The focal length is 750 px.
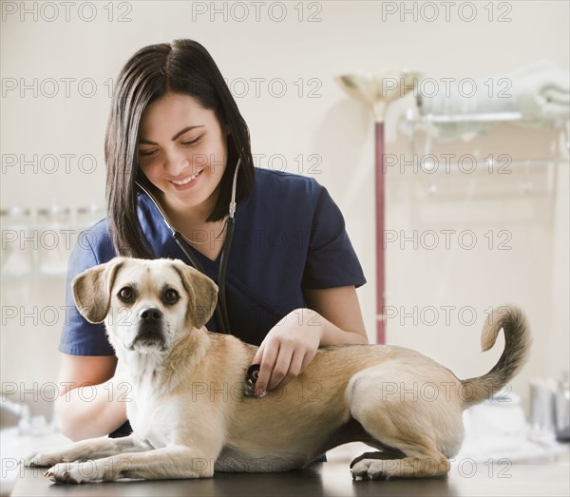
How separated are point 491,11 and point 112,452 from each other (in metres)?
2.53

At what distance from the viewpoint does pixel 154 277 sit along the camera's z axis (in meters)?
0.97

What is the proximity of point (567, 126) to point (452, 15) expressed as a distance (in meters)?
0.63

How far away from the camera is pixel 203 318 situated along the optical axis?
1.00 m

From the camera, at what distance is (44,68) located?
2.98 metres

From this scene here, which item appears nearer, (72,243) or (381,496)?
(381,496)

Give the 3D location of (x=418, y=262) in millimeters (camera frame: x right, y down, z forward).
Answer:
(538, 57, 3043)

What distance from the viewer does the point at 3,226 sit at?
9.56ft

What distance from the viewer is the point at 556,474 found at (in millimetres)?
1026

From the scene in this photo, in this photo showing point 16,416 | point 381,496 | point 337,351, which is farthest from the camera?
point 16,416

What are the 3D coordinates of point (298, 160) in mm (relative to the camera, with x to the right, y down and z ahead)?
(55, -350, 2986)

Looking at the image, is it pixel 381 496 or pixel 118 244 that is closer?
pixel 381 496

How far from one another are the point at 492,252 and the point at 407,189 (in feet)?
1.42

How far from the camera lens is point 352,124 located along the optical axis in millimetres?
2986

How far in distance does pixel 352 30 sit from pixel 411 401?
2282mm

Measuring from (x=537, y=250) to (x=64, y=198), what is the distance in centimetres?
189

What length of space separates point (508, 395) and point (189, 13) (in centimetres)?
192

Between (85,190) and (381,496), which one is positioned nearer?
(381,496)

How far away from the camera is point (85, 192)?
9.77ft

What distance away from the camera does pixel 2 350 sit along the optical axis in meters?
2.97

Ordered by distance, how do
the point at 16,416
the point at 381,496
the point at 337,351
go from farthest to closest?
the point at 16,416 > the point at 337,351 > the point at 381,496

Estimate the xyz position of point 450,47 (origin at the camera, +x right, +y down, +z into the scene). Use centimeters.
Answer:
(66, -80, 298)

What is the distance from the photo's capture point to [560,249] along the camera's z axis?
3010 millimetres
